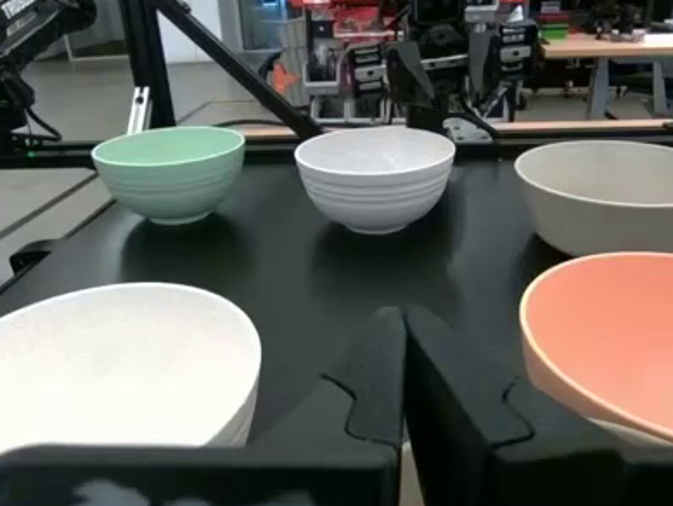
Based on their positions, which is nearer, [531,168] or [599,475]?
[599,475]

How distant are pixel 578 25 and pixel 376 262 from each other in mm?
2744

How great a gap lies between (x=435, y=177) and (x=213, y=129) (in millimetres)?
265

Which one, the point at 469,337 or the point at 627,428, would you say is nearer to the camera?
the point at 627,428

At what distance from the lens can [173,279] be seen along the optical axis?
1.566 feet

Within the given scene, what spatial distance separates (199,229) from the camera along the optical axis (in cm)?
56.8

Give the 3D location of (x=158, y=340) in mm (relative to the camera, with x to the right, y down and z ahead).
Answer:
(-97, 47, 307)

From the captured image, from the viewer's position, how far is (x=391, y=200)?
475 millimetres

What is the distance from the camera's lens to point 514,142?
72.5cm

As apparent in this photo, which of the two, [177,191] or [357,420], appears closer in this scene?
[357,420]

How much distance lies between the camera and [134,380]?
0.305 meters

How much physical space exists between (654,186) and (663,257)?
0.244m

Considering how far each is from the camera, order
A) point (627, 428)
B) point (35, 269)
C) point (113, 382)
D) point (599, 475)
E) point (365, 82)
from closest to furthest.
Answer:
1. point (599, 475)
2. point (627, 428)
3. point (113, 382)
4. point (35, 269)
5. point (365, 82)

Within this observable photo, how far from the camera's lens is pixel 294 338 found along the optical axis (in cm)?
39.2

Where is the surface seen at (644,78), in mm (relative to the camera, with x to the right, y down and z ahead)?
(1912, -1079, 3414)

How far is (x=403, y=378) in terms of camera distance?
0.080 metres

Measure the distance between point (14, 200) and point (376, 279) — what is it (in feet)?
11.058

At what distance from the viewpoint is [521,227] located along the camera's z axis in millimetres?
523

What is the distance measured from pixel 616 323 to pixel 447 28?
1.125 feet

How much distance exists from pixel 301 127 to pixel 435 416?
0.699 m

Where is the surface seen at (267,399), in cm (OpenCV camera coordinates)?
(-4.1, 8.7, 33.8)

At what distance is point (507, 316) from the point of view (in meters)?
0.398

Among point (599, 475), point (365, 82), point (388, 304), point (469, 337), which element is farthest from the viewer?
point (365, 82)
